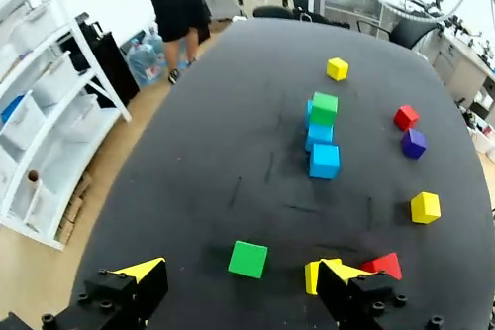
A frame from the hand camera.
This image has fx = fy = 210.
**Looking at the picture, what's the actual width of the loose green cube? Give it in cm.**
3.1

